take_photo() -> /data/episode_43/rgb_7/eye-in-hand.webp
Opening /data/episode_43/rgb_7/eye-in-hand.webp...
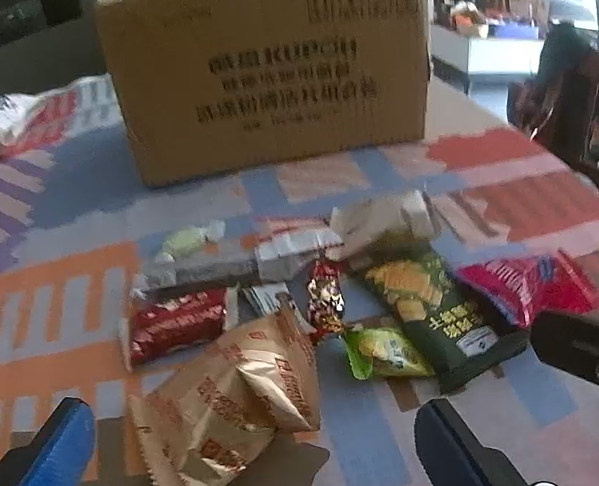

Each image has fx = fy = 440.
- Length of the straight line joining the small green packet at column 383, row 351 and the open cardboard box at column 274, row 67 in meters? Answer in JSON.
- {"estimate_m": 0.205}
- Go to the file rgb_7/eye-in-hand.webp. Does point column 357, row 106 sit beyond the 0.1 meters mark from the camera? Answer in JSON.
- {"estimate": true}
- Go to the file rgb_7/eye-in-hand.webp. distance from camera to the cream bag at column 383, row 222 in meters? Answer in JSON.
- {"estimate_m": 0.239}
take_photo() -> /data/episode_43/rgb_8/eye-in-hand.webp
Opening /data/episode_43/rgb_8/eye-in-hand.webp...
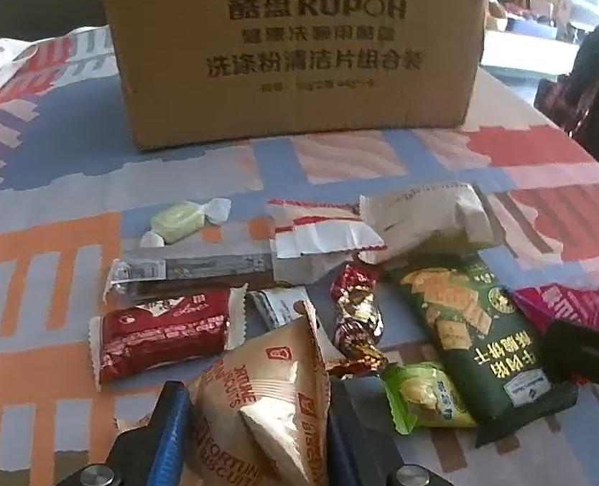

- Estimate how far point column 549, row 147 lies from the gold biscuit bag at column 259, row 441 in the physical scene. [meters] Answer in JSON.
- {"estimate_m": 0.309}
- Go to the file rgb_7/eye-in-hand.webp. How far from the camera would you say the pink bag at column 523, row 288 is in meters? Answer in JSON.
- {"estimate_m": 0.187}
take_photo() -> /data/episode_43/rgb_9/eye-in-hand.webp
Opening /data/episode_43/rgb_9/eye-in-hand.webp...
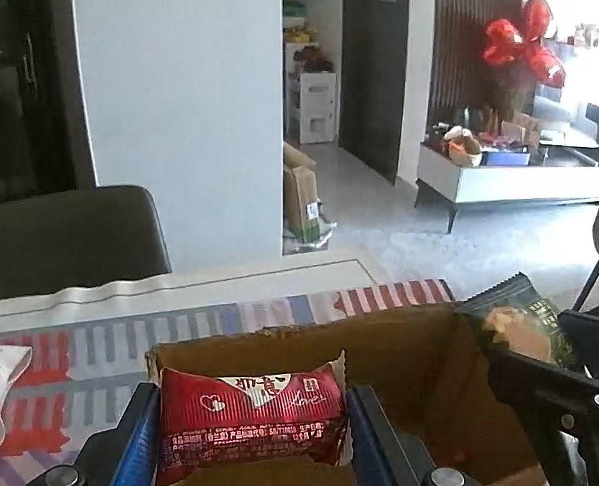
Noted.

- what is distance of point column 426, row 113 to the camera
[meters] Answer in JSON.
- {"estimate_m": 2.419}
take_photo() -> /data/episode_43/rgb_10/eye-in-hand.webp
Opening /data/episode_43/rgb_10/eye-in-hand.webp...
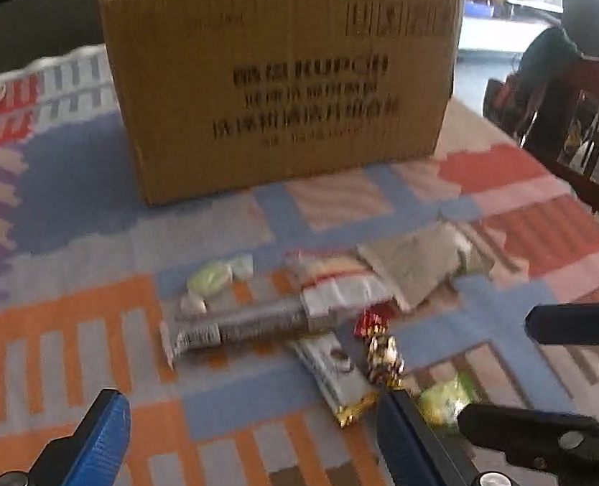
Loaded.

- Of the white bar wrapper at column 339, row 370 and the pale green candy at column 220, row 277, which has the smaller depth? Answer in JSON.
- {"estimate": "white bar wrapper"}
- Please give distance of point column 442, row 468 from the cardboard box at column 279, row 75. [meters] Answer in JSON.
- {"estimate_m": 0.234}
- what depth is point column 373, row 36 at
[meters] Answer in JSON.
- {"estimate_m": 0.255}
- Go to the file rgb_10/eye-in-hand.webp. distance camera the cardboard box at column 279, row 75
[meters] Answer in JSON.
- {"estimate_m": 0.255}
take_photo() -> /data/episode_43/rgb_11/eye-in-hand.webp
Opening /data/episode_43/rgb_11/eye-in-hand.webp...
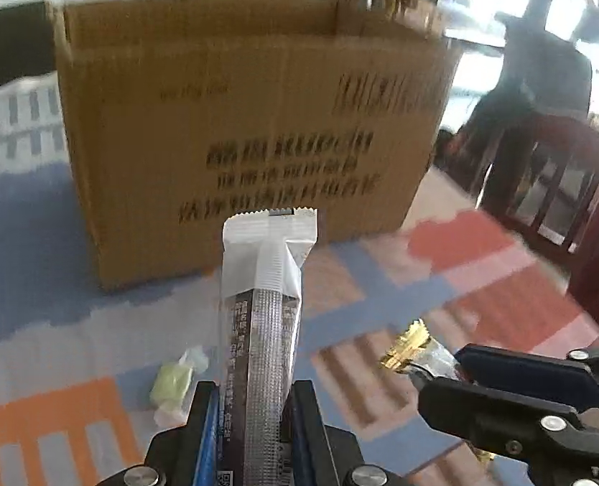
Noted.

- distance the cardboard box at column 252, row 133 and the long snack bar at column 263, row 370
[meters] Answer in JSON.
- {"estimate_m": 0.144}
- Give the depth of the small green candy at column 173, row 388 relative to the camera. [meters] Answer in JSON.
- {"estimate_m": 0.206}
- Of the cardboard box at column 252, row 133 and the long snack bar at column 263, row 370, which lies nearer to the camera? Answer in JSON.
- {"estimate": "long snack bar"}
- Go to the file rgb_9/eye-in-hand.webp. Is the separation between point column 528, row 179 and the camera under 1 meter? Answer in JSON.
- {"estimate": false}
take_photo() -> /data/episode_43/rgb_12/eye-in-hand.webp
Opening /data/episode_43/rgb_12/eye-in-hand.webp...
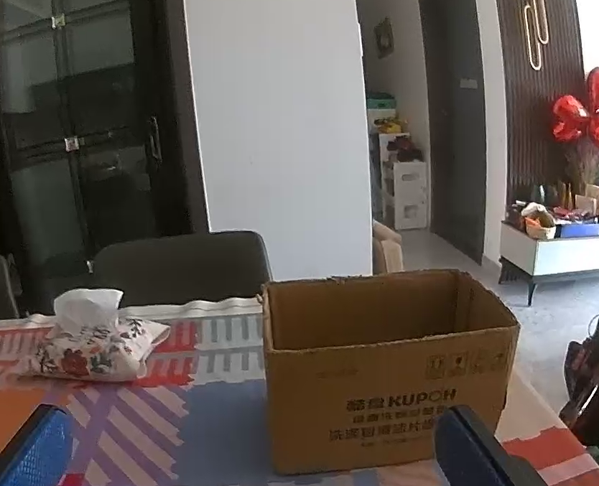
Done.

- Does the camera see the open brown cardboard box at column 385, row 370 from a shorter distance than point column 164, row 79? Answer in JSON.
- {"estimate": true}
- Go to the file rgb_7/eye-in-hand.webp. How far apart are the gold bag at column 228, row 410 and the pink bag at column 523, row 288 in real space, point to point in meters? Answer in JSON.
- {"estimate_m": 0.141}
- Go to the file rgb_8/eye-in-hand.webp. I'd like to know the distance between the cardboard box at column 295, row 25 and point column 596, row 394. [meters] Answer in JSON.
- {"estimate_m": 0.238}
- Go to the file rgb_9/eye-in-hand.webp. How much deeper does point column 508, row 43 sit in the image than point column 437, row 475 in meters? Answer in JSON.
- {"estimate_m": 2.052}
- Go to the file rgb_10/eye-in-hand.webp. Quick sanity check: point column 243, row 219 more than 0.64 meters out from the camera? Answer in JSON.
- {"estimate": false}
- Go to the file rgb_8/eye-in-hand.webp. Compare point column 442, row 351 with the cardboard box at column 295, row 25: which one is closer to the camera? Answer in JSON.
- {"estimate": "point column 442, row 351"}
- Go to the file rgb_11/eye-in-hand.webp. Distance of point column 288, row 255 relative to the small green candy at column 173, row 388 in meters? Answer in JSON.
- {"estimate_m": 0.110}
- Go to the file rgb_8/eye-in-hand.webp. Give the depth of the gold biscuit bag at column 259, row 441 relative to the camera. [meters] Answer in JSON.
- {"estimate_m": 0.093}
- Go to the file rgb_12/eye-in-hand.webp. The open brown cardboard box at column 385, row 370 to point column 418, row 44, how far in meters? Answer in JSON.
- {"estimate_m": 3.728}
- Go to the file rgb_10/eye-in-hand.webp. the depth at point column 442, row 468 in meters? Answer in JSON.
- {"estimate_m": 0.078}
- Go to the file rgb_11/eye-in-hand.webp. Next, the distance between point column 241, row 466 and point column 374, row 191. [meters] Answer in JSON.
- {"estimate_m": 0.229}
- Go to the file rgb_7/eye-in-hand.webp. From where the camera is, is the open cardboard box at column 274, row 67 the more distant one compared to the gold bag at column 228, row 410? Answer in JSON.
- {"estimate": true}
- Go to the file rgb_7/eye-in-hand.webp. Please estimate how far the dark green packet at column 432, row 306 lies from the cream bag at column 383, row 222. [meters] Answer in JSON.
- {"estimate_m": 0.057}
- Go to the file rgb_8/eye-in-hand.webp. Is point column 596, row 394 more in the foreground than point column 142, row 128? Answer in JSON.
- {"estimate": true}
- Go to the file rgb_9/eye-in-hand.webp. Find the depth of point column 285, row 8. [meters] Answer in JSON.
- {"estimate_m": 3.720}
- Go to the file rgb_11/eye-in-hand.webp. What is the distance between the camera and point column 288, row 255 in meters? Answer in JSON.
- {"estimate_m": 0.143}
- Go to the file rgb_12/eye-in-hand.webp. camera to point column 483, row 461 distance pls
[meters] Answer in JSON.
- {"estimate_m": 0.082}
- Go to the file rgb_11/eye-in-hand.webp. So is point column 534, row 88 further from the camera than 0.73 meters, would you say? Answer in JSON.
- {"estimate": true}
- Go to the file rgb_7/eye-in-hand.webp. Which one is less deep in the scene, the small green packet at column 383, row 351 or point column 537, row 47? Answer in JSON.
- {"estimate": "small green packet at column 383, row 351"}
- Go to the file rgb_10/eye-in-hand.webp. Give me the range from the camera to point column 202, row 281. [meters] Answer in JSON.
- {"estimate_m": 0.238}
